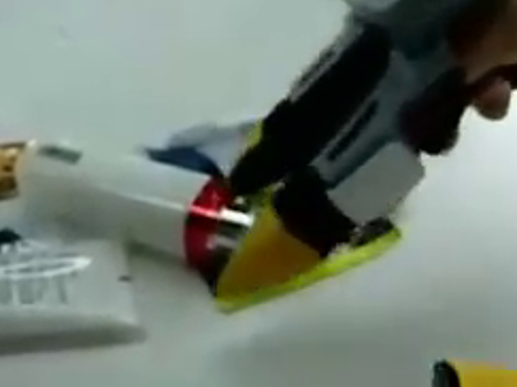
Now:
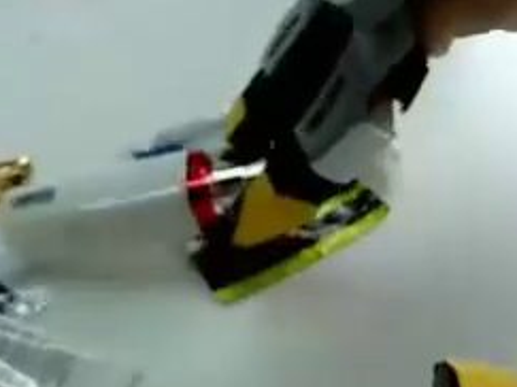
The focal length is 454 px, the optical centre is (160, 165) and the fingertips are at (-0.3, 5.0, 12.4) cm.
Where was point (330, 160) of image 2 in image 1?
[353, 182]
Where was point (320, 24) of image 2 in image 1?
[357, 54]
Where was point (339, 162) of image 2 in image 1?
[361, 184]
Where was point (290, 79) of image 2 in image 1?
[317, 106]
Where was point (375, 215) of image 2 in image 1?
[386, 239]
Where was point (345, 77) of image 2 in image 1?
[379, 102]
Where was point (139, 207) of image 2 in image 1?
[147, 205]
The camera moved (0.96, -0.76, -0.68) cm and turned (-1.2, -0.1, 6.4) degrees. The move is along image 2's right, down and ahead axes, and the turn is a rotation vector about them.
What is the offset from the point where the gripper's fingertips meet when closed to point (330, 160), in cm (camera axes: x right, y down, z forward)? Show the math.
In image 1: (353, 182)
Lens distortion: too large to triangulate
Depth ≈ 16.9 cm
Right of the camera ≈ 6.7 cm
Down from the camera ≈ -0.2 cm
Offset = (right, down, depth) − fingertips = (6.7, -0.2, 16.9) − (-0.3, 5.0, 12.4) = (7.0, -5.2, 4.5) cm
Between the fingers? no
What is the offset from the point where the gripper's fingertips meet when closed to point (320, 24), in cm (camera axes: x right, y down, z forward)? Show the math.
In image 1: (357, 54)
Lens distortion: too large to triangulate
Depth ≈ 19.7 cm
Right of the camera ≈ 7.5 cm
Down from the camera ≈ -6.6 cm
Offset = (right, down, depth) − fingertips = (7.5, -6.6, 19.7) − (-0.3, 5.0, 12.4) = (7.8, -11.6, 7.3) cm
Between the fingers? no
